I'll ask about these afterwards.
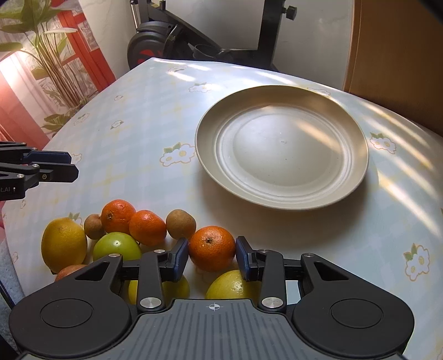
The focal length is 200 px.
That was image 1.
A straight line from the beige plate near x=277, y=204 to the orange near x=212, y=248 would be 7.4 cm long.
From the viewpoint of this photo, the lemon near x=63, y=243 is 16.0 cm away.
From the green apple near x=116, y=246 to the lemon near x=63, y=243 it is 6.8 cm.
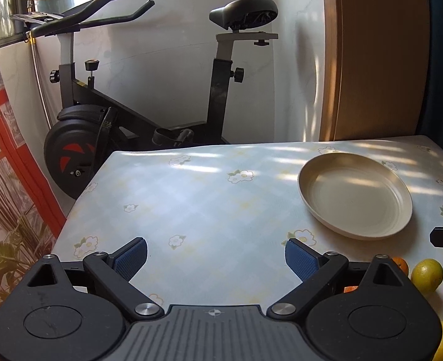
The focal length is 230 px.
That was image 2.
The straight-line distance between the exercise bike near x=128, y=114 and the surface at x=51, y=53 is 64.8 cm.
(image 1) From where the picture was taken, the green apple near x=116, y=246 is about 15.2 cm away.
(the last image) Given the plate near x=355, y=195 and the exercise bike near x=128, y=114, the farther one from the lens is the exercise bike.
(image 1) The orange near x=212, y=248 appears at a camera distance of 13.2 cm.
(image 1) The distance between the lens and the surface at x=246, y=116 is 26.2 cm.
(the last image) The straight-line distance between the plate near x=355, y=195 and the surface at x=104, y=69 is 112.0 cm.
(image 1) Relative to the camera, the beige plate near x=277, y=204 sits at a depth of 17.2 cm.
